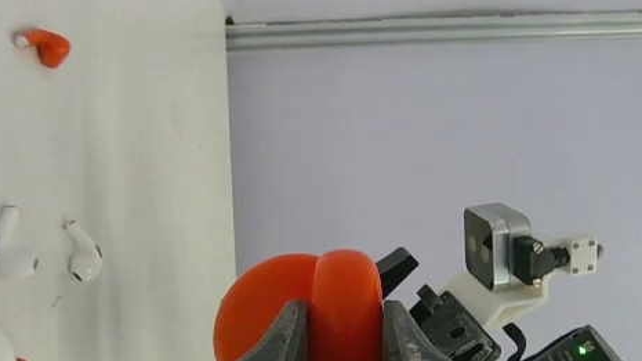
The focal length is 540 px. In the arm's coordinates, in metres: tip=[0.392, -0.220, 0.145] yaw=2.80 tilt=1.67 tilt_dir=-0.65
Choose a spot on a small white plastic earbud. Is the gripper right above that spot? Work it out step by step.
Small white plastic earbud: at (8, 262)
Where the gripper would land: left of the image
Error right in the image ≈ -0.048 m (measured in the arm's xy plane; from this camera angle, the point appears right of the landing spot)
Error up in the image ≈ 0.055 m
Image right, in the arm's axes = (cos(yaw), sin(yaw)) = (cos(2.80), sin(2.80)) = (-0.942, 0.335)
Image up, in the arm's axes = (-sin(yaw), cos(yaw)) = (-0.335, -0.942)
Move = error right · image right + error up · image up = -0.048 · (-0.942, 0.335) + 0.055 · (-0.335, -0.942) = (0.027, -0.068) m
Goal = tip + move = (0.392, -0.220) + (0.027, -0.068) = (0.419, -0.288) m
Length of the move = √(0.027² + (-0.068)²) = 0.073 m
Lined up (within 0.02 m)? 0.073 ≥ 0.02, so no
